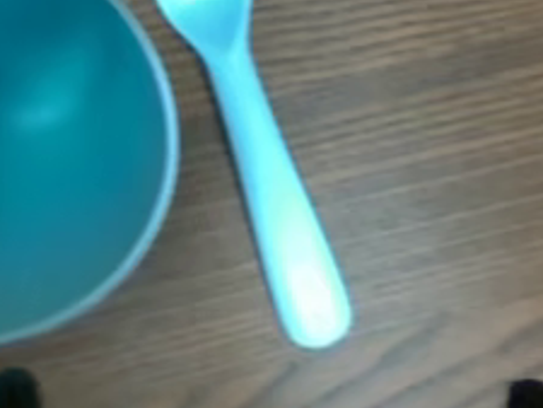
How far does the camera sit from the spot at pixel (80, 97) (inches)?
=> ~8.0 inches.
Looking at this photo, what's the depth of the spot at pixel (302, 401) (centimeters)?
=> ~26.9 centimeters.
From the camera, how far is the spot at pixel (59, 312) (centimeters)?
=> ~14.2 centimeters.
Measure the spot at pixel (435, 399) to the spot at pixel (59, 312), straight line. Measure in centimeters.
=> ~17.2 centimeters.
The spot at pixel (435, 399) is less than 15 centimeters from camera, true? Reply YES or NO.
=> NO.
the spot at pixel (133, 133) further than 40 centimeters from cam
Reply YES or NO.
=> NO.
